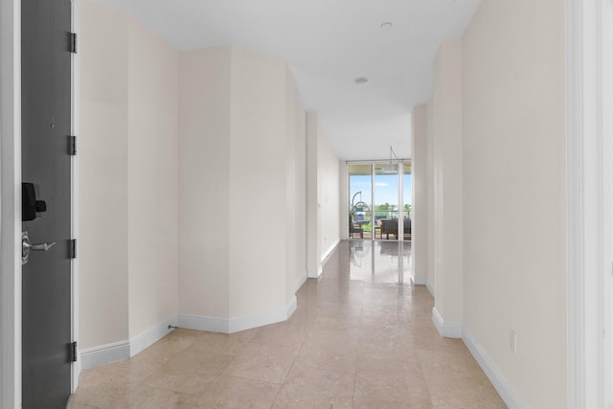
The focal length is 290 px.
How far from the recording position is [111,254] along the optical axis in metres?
2.27

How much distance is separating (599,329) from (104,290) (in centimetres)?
296

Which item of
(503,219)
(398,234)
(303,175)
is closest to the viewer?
(503,219)

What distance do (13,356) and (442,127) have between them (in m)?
3.22

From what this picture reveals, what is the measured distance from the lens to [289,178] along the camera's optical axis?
333 cm

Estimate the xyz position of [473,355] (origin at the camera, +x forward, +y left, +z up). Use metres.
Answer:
(2.34, -1.37, -1.24)

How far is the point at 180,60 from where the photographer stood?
2918 millimetres

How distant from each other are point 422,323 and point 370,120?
357 cm

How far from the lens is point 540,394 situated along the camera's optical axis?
1.44 m

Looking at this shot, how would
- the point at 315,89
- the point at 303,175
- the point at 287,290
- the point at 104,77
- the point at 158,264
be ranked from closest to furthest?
the point at 104,77 → the point at 158,264 → the point at 287,290 → the point at 315,89 → the point at 303,175

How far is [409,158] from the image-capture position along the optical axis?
30.7ft

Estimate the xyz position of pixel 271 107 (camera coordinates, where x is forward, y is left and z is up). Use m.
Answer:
(3.01, 0.37, 1.02)

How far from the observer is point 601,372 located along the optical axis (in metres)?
1.12

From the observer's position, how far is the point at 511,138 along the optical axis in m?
1.72

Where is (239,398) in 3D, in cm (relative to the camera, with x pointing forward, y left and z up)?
(184, 43, -125)

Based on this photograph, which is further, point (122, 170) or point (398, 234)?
point (398, 234)

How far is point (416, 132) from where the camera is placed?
451 centimetres

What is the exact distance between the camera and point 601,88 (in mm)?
1111

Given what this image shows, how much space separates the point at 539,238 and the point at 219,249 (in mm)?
2473

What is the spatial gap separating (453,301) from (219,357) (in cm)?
215

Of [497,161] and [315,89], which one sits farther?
[315,89]

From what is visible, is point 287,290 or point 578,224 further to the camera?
point 287,290

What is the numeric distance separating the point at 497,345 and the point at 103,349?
2.89 m
